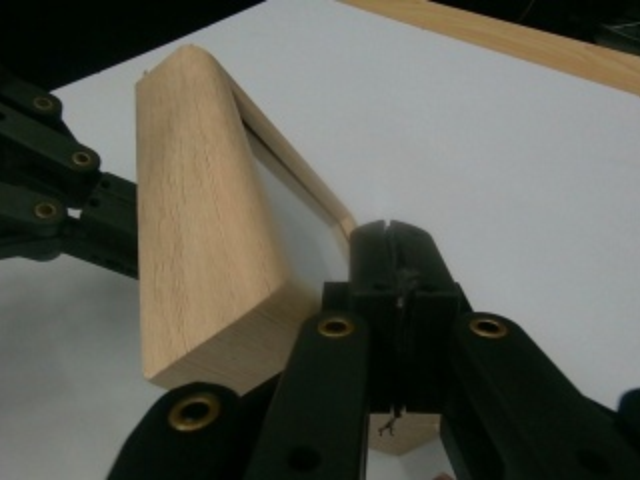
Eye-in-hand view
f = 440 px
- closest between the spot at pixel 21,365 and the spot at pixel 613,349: The spot at pixel 613,349
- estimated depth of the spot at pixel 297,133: 32cm
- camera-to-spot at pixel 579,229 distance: 22cm
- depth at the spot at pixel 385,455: 17cm
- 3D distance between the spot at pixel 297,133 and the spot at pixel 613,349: 24cm
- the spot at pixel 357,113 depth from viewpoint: 33cm
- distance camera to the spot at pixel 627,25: 157cm
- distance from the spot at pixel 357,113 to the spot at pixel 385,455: 24cm
